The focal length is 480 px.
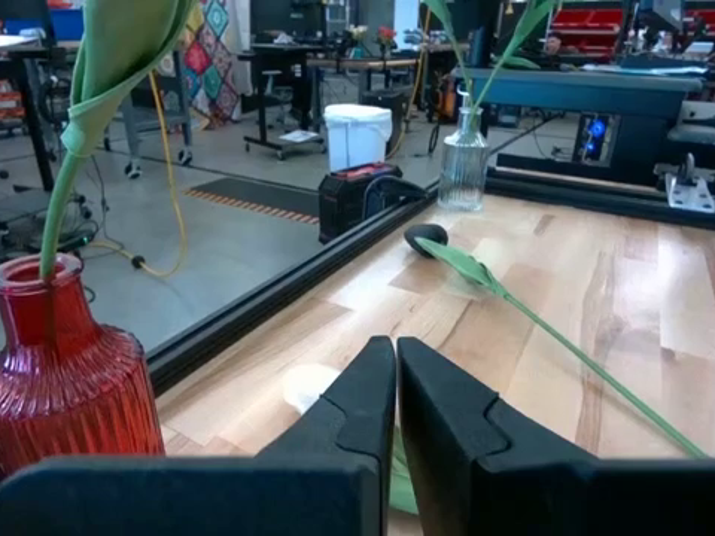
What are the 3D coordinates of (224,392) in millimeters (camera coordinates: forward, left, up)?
(300, 84, -78)

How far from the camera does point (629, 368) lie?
0.33 meters

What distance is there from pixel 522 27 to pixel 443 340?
1.211 feet

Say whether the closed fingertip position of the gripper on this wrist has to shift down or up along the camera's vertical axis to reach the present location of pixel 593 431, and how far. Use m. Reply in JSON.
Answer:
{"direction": "down", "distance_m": 0.074}

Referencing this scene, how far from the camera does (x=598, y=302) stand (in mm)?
418

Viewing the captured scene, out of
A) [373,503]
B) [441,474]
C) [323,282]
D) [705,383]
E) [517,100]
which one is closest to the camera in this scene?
[373,503]

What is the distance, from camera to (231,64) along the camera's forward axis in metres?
5.63

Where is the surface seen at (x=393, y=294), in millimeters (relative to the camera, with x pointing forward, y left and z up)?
(423, -32, -23)

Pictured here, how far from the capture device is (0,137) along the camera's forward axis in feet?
14.56

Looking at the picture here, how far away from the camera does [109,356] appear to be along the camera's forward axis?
18.1 cm

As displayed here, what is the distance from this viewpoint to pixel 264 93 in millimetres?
4479

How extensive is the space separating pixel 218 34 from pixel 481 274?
231.38 inches

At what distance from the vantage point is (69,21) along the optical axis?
10.518ft

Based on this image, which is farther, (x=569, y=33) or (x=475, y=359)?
(x=569, y=33)

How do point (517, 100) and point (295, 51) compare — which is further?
point (295, 51)

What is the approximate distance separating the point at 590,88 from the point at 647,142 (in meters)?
0.15

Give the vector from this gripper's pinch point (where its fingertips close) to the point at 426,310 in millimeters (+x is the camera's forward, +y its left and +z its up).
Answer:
(291, -48, -15)

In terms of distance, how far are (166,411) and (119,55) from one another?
0.22m

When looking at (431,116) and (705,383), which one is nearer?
(705,383)

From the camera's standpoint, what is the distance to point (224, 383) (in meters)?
0.31

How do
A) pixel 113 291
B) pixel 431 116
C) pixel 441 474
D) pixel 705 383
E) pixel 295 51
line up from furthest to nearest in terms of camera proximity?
pixel 431 116 > pixel 295 51 > pixel 113 291 > pixel 705 383 > pixel 441 474

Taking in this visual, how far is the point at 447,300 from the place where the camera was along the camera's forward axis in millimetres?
417

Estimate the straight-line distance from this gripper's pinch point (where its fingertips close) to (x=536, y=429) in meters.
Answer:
0.05

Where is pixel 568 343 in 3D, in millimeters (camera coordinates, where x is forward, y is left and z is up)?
(353, -155, -55)

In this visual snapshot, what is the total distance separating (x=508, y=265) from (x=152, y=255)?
7.624ft

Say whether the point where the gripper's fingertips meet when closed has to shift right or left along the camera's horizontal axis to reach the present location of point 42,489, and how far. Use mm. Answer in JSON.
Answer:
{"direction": "left", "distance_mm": 32}

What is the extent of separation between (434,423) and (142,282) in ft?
7.76
